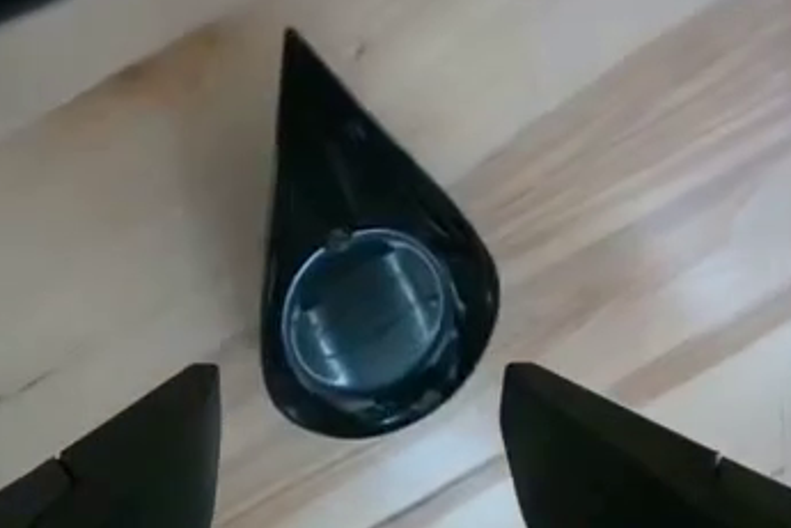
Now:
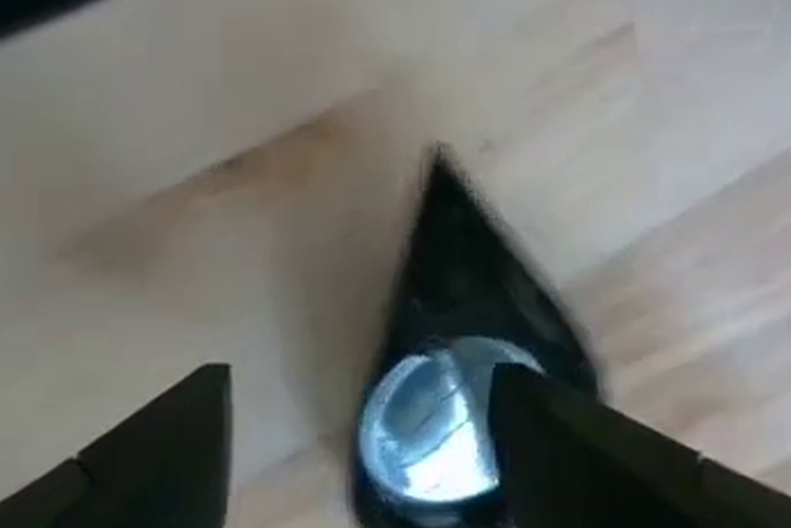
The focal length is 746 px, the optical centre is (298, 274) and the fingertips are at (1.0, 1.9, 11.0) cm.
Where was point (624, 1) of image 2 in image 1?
out of view
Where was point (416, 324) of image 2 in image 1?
[312, 218]
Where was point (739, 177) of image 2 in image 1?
[610, 70]
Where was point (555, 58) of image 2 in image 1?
out of view
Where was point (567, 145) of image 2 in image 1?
[440, 45]
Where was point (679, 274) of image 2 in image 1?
[562, 165]
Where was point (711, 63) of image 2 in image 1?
out of view
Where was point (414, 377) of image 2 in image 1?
[319, 269]
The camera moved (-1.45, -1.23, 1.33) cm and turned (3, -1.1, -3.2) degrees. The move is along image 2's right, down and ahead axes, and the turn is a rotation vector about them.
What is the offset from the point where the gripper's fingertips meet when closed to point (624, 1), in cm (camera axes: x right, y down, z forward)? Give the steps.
In image 1: out of view, so can't triangulate
Estimated depth ≈ 12.1 cm
Right of the camera = (x - centre x) · depth / focal length = (624 - 298) · 12.1 / 746 = 5.3 cm
Down from the camera = (y - centre y) · depth / focal length = (1 - 274) · 12.1 / 746 = -4.4 cm
From the fingertips = (right, down, depth) - fingertips = (5.3, -4.4, 12.1) - (1.0, 1.9, 11.0) = (4.3, -6.3, 1.1) cm
Would the fingertips close on that exact spot? no
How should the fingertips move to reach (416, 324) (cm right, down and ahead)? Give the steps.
In image 1: (312, 218)
Lens distortion: small
With the camera's turn undone = (312, 218) rotated by (-3, 1.1, 3.2) degrees = (328, 258)
Disparity in x = 328 - 416 = -88 px
Pixels from centre = 328 - 298 = 30 px
Depth = (focal length · move right - pixels from centre · move ahead) / disparity = (746 · (-1.45) - 30 · 1.33) / (-88) = (-1081.7 - 39.9) / (-88) = -1121.6 / (-88) = 12.7 cm
Right of the camera = (x - centre x) · depth / focal length = (416 - 298) · 12.7 / 746 = 2.0 cm
Down from the camera = (y - centre y) · depth / focal length = (324 - 274) · 12.7 / 746 = 0.9 cm
From the fingertips = (right, down, depth) - fingertips = (2.0, 0.9, 12.7) - (1.0, 1.9, 11.0) = (1.0, -1.0, 1.7) cm
Would the fingertips close on that exact spot? no
